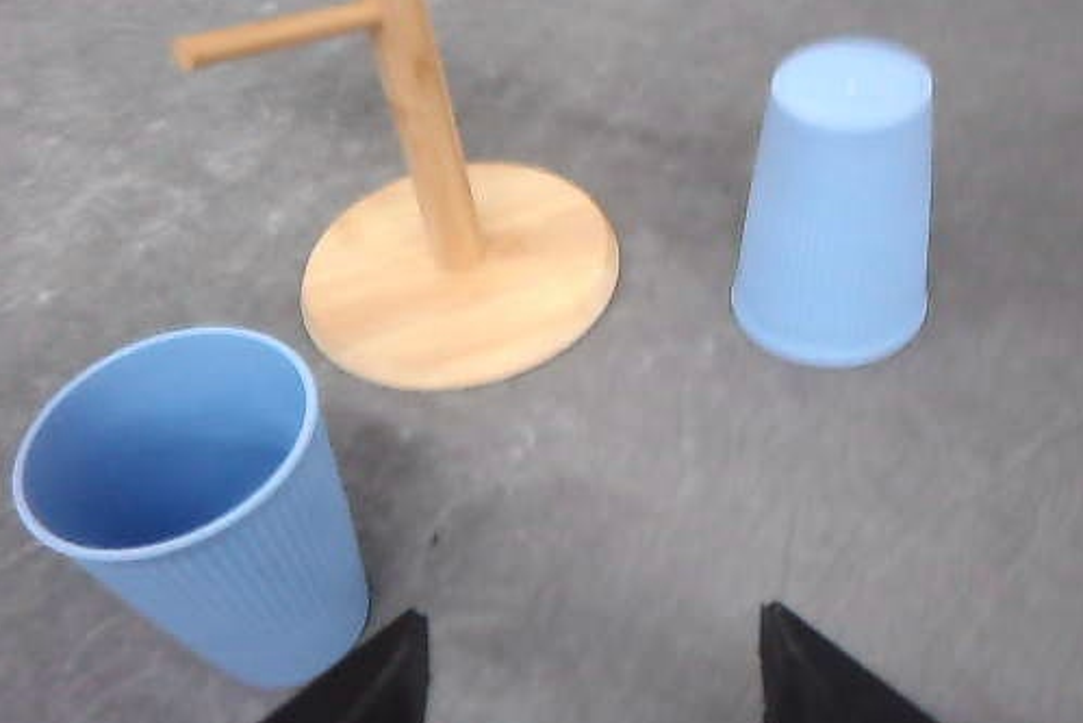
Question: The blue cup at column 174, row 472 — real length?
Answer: 11.5 centimeters

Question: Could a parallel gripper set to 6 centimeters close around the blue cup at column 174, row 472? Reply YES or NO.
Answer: NO

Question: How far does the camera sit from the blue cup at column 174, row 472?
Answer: 32.9 centimeters

